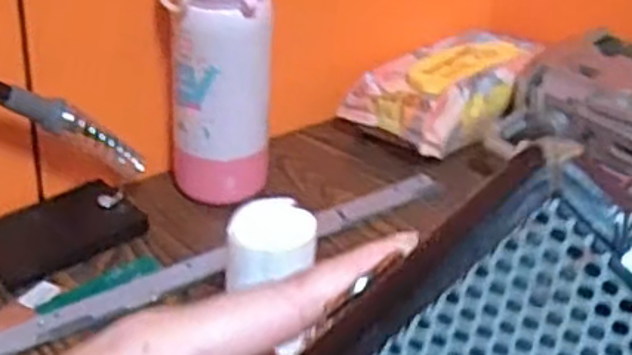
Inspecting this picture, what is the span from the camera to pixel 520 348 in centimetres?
16.0

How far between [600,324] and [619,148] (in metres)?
0.529

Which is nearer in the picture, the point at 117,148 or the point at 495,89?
the point at 117,148

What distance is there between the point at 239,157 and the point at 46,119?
14.7 cm

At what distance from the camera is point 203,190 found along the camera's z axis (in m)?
0.651

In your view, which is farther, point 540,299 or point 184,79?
point 184,79

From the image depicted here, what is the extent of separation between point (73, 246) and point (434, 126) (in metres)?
0.287

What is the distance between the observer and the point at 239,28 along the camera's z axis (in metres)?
0.589

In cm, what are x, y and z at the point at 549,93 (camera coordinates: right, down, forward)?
(17.5, -6.3, 69.1)

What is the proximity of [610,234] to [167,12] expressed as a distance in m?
0.485

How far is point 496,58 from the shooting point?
2.480 feet

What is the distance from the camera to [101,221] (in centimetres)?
61.8

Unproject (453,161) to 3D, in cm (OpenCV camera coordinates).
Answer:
(11.1, -1.3, 74.0)

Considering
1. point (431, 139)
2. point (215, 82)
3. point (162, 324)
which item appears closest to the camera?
point (162, 324)

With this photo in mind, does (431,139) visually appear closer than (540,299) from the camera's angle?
No

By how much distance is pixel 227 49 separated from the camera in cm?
59.3

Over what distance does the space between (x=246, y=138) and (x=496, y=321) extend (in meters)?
0.487

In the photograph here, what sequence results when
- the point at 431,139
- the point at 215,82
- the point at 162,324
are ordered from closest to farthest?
1. the point at 162,324
2. the point at 215,82
3. the point at 431,139

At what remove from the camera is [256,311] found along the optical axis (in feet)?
0.716

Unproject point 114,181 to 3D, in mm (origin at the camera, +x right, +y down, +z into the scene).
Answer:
(-148, 3, 654)

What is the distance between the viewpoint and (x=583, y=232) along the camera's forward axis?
15.8cm

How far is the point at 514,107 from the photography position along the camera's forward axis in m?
0.726

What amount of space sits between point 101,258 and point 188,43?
0.512 ft
